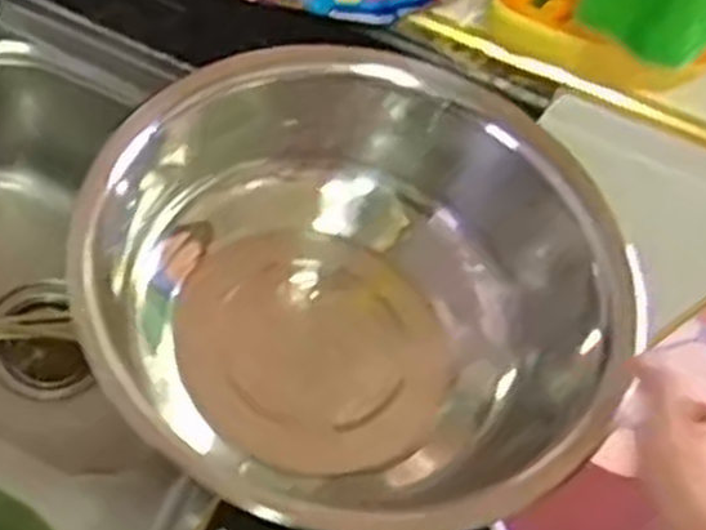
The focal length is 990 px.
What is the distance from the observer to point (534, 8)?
2.382ft

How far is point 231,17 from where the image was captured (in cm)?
78.8

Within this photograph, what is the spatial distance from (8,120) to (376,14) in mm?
300

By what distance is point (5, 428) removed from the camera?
30.38 inches

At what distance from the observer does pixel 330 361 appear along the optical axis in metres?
0.71

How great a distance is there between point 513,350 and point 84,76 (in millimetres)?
380

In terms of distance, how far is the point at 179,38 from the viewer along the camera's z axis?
2.631 ft

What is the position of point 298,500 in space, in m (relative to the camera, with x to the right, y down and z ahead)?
(-0.028, 0.120, 0.507)

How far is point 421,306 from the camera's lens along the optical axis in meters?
0.72

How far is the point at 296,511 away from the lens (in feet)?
1.66

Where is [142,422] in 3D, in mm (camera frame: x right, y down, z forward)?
(-109, 82, 507)

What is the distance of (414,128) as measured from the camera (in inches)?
26.97

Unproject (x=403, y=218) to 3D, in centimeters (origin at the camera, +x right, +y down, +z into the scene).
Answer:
(2.8, -3.0, 70.1)

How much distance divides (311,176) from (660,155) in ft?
0.89

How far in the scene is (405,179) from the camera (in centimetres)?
69.6
